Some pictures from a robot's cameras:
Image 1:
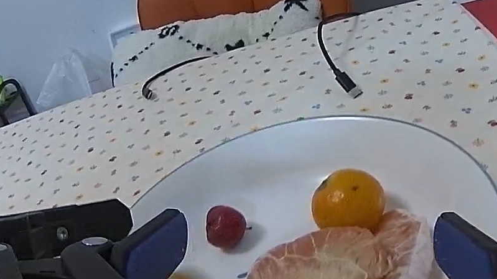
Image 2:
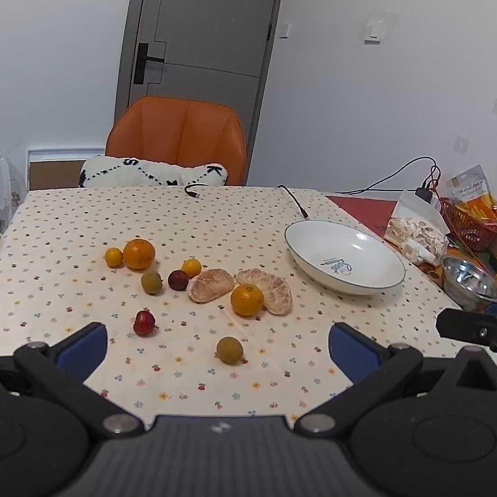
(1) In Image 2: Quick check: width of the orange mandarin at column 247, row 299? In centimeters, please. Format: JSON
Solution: {"answer_cm": 3.9}
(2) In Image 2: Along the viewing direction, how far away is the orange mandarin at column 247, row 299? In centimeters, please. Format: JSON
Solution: {"answer_cm": 38.2}
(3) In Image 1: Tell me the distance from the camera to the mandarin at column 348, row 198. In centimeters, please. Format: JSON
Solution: {"answer_cm": 22.6}
